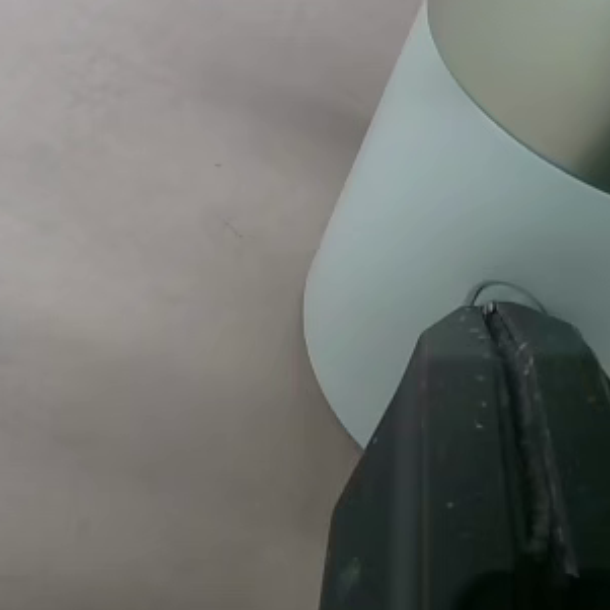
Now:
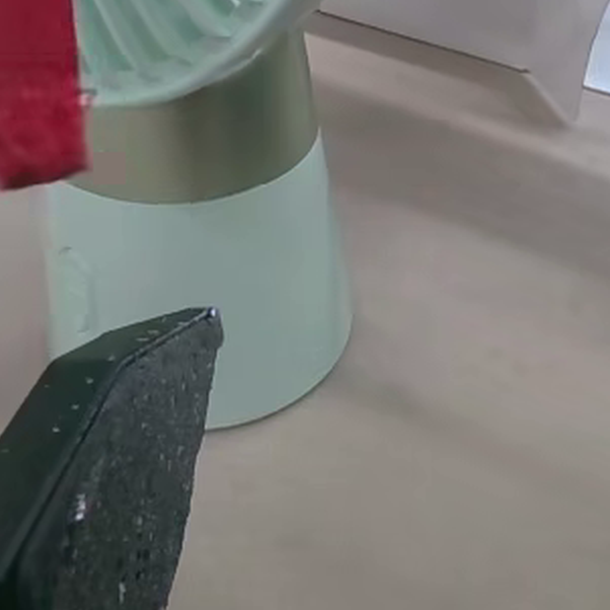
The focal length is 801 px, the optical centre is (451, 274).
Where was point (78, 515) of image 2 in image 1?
on the gripper
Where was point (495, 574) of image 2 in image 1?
hidden
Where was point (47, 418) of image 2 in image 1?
on the gripper
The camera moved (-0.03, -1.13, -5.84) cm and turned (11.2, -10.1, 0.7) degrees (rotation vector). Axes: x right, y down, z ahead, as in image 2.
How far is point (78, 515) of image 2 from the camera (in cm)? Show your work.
Same point in image 1: it moves with the camera, so can't triangulate
Estimated depth ~ 6.2 cm
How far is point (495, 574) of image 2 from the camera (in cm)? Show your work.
Same point in image 1: hidden, so can't triangulate
Estimated depth ~ 17.7 cm
